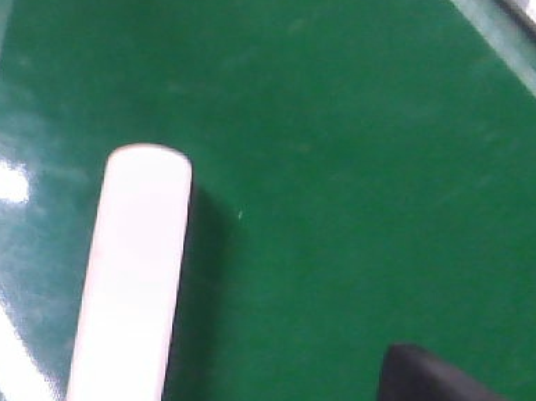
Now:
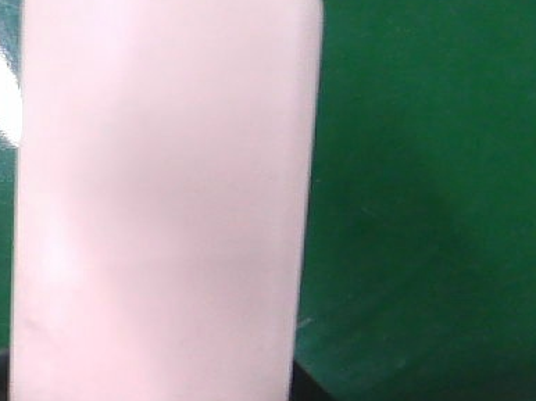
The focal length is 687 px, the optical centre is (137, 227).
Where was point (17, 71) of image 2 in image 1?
[17, 309]
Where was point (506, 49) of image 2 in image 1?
[402, 303]
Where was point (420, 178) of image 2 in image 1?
out of view
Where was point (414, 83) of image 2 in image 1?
[333, 328]
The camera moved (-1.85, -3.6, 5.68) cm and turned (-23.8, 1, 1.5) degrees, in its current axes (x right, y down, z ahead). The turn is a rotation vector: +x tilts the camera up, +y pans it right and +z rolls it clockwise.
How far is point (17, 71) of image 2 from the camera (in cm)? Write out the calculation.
Same point in image 1: (17, 309)
Lens distortion: small
Corrected for the turn = (17, 309) rotated by (23.8, -1, -1.5) degrees = (-2, 20)
Shift in y = 20 - 71 = -51 px
Pixels from centre = 20 - 227 = -207 px
Depth = (focal length × move down - pixels from centre × move ahead) / shift = (687 × (-3.6) - (-207) × 5.68) / (-51) = (-2473.2 - (-1175.76)) / (-51) = -1297.44 / (-51) = 25.4 cm
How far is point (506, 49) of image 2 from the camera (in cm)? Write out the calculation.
Same point in image 1: (402, 303)
Lens distortion: small
Corrected for the turn = (402, 303) rotated by (23.8, -1, -1.5) degrees = (398, 4)
Shift in x = 398 - 506 = -108 px
Pixels from centre = 398 - 137 = 261 px
Depth = (focal length × move right - pixels from centre × move ahead) / shift = (687 × (-1.85) - 261 × 5.68) / (-108) = (-1270.95 - 1482.48) / (-108) = -2753.43 / (-108) = 25.5 cm
